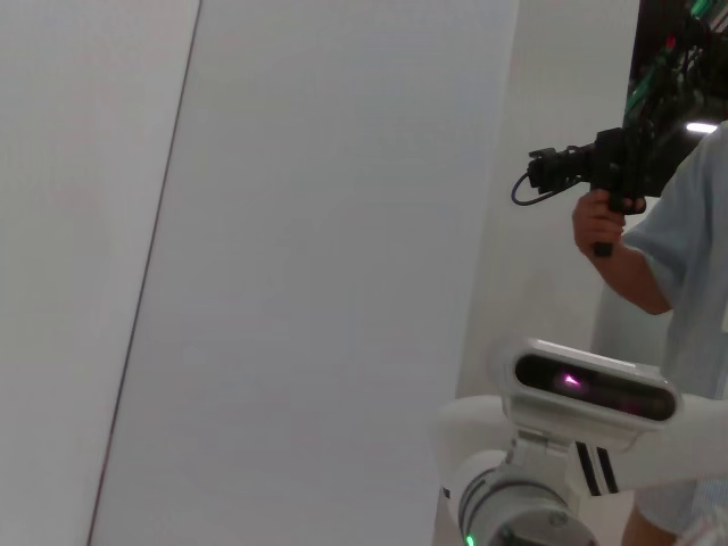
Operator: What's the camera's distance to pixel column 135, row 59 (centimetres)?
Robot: about 73.7 centimetres
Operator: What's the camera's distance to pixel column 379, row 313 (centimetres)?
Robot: about 83.6 centimetres
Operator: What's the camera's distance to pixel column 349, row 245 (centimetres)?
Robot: about 84.1 centimetres
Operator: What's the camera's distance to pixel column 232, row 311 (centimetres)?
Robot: about 84.2 centimetres
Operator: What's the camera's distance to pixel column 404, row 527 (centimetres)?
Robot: about 81.7 centimetres
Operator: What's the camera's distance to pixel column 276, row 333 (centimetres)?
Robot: about 83.7 centimetres
